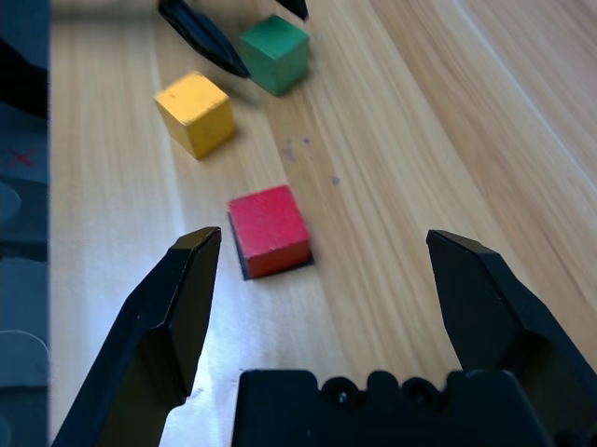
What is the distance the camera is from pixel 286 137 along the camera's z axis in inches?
11.70

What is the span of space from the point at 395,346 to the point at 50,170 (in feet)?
0.903

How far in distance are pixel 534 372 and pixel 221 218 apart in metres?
0.214

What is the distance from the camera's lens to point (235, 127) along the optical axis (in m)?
0.301

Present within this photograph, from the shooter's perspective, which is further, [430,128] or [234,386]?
[430,128]

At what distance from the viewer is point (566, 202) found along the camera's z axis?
0.891 feet

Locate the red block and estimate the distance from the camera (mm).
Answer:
(269, 229), 219 mm

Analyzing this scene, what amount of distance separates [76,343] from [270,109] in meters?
0.222

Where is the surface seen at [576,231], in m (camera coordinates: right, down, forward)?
(0.204, 0.006, 0.261)

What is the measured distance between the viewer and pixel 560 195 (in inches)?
10.81

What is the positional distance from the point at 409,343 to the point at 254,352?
9.5 centimetres

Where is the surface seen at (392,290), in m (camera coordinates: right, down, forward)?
(0.065, 0.044, 0.242)

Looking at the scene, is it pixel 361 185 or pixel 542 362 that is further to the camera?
pixel 361 185

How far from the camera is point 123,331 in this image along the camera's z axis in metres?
0.077

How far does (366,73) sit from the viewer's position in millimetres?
332

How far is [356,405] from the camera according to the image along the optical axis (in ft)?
0.197

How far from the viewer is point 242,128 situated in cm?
30.1

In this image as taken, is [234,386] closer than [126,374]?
No
